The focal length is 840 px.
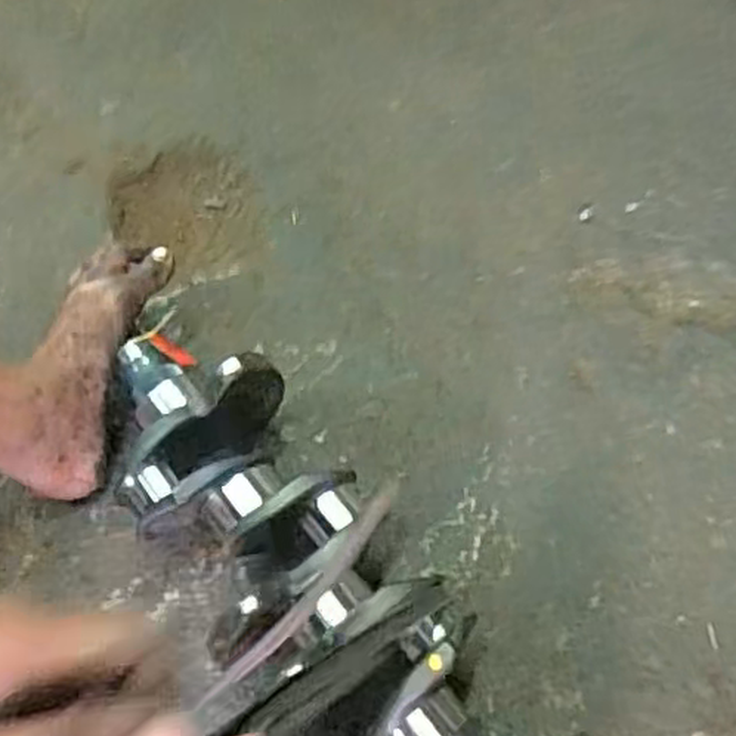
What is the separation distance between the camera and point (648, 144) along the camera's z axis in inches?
36.55

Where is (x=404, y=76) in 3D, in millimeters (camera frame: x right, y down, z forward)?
(43, -347, 964)

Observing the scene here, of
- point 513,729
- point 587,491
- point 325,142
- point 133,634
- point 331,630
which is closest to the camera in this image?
point 133,634

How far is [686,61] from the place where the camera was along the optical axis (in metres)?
0.99

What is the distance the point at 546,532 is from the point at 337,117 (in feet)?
1.64

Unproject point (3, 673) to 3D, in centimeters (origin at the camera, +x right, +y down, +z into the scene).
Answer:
(-10.0, 8.3, 23.3)

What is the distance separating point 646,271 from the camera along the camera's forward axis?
0.86m

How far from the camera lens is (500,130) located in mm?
929

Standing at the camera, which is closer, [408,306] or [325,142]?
[408,306]

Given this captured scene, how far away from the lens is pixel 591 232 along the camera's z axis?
870 millimetres

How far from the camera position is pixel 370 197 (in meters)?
0.88

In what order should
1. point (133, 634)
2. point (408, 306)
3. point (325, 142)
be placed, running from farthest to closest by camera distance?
1. point (325, 142)
2. point (408, 306)
3. point (133, 634)

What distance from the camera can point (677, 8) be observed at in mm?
1030

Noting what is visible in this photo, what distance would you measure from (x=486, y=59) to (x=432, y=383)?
17.71 inches

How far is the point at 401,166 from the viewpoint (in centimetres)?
89.6

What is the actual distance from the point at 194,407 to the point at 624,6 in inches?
30.97

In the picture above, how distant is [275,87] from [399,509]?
51.1cm

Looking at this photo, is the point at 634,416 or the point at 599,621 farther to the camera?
the point at 634,416

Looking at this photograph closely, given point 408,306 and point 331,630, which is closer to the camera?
point 331,630

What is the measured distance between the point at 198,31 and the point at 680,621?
0.82 metres

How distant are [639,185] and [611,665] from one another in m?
0.49

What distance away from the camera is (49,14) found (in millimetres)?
1009

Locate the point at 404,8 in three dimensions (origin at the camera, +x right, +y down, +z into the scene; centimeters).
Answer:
(4.6, -45.5, 102.0)
